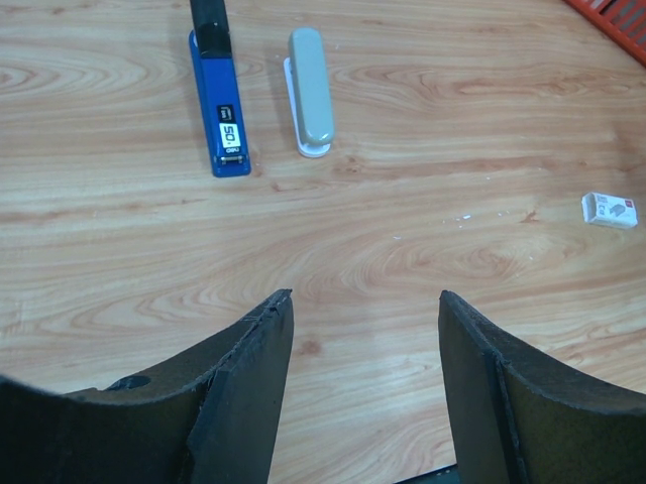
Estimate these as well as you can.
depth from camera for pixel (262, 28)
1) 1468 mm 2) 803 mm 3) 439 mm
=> 3
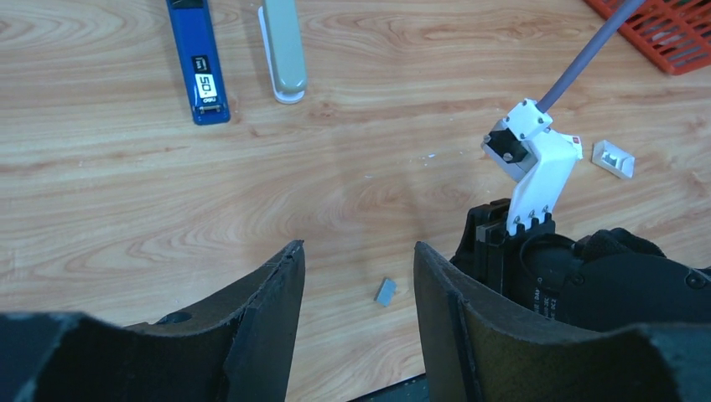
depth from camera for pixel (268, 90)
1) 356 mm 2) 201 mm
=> 1
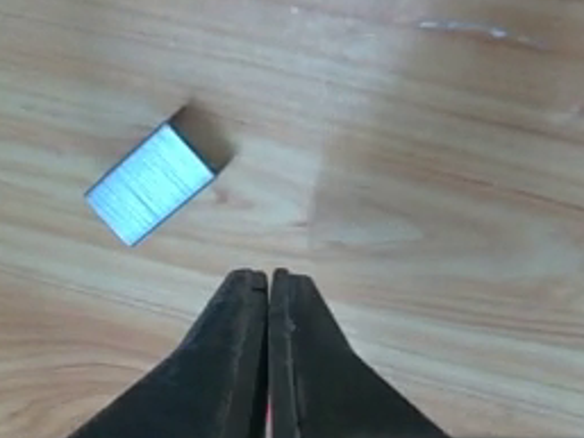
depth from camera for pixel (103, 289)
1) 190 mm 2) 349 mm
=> 1
